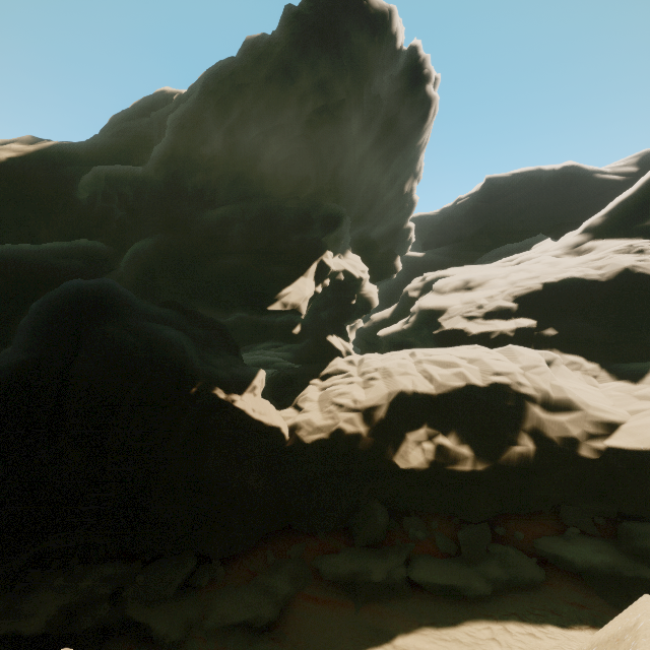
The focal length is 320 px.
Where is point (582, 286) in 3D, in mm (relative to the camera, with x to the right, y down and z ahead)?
(15225, -2252, 19219)

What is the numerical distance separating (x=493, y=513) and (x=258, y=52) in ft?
87.1

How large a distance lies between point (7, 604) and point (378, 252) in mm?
31865

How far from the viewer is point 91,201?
22.2 meters

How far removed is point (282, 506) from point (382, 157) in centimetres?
2489

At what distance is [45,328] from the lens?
9.38 m

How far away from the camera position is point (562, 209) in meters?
44.5

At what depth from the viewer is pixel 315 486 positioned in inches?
492

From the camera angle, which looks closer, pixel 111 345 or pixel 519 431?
pixel 111 345

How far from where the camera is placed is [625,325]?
55.2 ft

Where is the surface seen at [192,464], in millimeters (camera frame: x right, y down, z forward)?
(-4808, 5066, 11789)

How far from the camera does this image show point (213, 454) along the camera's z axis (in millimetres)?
11930

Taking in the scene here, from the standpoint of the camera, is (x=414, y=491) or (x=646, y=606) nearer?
(x=646, y=606)

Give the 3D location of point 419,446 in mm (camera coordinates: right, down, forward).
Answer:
(3520, 4499, 12047)

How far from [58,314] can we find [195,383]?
4.36 m

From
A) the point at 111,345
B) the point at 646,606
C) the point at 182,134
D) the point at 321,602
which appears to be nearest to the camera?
the point at 646,606

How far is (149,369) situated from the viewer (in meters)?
10.0

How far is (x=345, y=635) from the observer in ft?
29.8

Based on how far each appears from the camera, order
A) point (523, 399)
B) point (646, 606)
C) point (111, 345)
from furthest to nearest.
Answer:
1. point (523, 399)
2. point (111, 345)
3. point (646, 606)

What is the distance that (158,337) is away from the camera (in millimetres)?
10484

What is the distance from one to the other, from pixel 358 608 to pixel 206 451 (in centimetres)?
695

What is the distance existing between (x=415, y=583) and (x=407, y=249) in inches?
1336

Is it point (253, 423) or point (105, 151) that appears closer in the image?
point (253, 423)
